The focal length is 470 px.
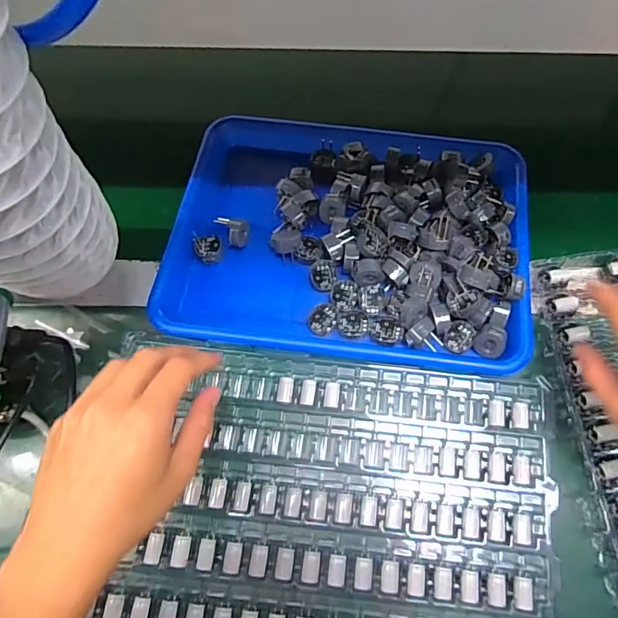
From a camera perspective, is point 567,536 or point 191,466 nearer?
point 191,466

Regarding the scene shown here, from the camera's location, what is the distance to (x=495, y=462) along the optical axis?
0.372 meters

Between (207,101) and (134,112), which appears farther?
(207,101)

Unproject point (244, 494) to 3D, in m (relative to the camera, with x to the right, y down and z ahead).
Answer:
(-0.050, 0.145, 0.381)

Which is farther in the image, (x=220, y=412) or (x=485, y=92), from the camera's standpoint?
(x=485, y=92)

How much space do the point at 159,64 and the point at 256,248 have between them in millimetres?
509

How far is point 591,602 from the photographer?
13.76 inches

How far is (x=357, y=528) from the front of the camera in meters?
0.364

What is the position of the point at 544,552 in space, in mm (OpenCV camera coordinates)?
(178, 184, 346)

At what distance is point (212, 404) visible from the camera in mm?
322

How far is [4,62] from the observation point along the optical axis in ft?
0.547

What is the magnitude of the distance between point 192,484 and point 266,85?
0.795 metres

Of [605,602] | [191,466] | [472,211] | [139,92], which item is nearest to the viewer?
[191,466]

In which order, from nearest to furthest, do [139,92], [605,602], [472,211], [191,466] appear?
[191,466], [605,602], [472,211], [139,92]

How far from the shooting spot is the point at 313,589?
354mm

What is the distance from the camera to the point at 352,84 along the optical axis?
0.966m

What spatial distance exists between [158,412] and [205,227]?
0.775 ft

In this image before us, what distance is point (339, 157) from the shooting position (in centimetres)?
47.7

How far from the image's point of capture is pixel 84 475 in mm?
260

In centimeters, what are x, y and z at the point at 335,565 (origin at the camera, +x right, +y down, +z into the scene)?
(2.1, 19.2, 35.8)

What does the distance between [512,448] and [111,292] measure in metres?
0.385

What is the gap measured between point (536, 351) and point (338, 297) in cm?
18.4

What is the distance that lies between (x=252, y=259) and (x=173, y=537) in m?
0.242
